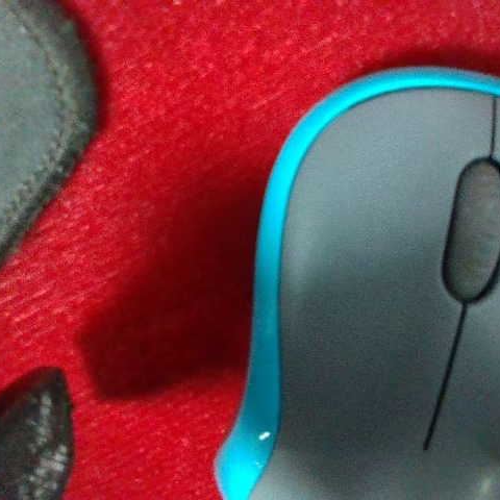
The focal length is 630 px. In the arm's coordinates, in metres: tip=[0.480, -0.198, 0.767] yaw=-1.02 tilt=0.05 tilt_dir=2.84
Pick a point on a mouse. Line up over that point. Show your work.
Mouse: at (439, 255)
Spot straight below the gripper: (304, 408)
Error right in the image ≈ 0.019 m
Error up in the image ≈ 0.038 m
Image right, in the arm's axes = (cos(yaw), sin(yaw)) = (cos(-1.02), sin(-1.02)) = (0.523, -0.852)
Image up, in the arm's axes = (-sin(yaw), cos(yaw)) = (0.852, 0.523)
Move = error right * image right + error up * image up = 0.019 * (0.523, -0.852) + 0.038 * (0.852, 0.523) = (0.042, 0.004) m
Target = tip + move = (0.480, -0.198) + (0.042, 0.004) = (0.522, -0.194) m
Length of the move = sqrt(0.042^2 + 0.004^2) = 0.042 m
Lined up before moving (within 0.02 m)? 0.042 >= 0.02, so no
